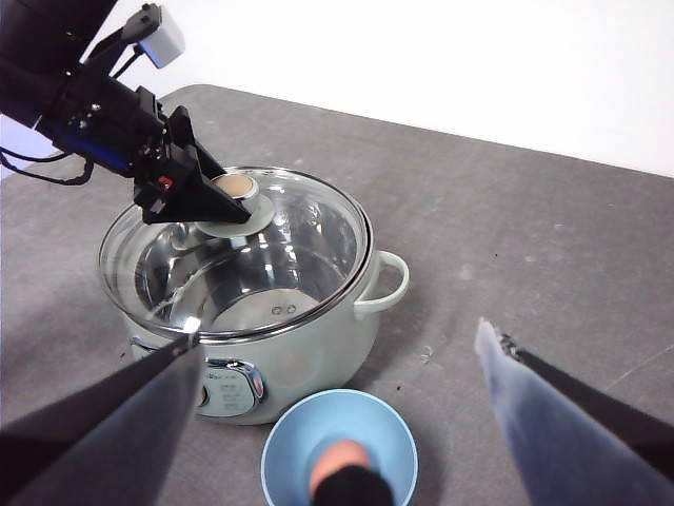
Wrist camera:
**Horizontal alignment with the lid requires moving which way, left or right?**
Left

**How much farther forward along the gripper's pointing direction is the pot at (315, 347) than the fingertips? I need it in centimeters.**
21.6 centimeters

**What two moves in the plane at right angles to the fingers would put the TCP in line with the pot? I need it in centimeters.**
Left 2.4 centimeters; down 13.9 centimeters

**How far vertically does the egg sit from the gripper's forward line, in the gripper's own frame? I need it in centimeters.**
Down 22.1 centimeters

**How much more must the gripper move forward for its fingers to be level with the lid? I need it in centimeters.**
36.7 centimeters

**Which side of the fingers is the egg on, and how far over? I need it in centimeters.**
Left 0.8 centimeters

